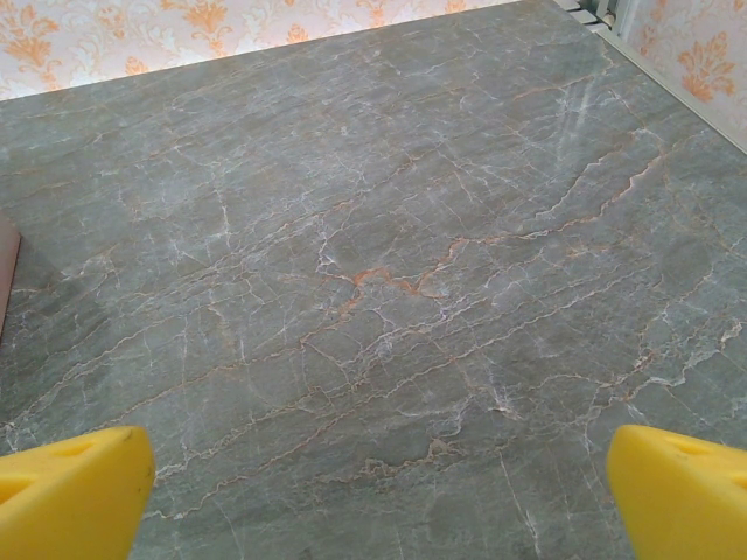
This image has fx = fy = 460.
* **the pink tin near (5, 274) lateral displacement:** Left by 0.19m.
* **the pink tin near (5, 274) camera range:** 0.23m.
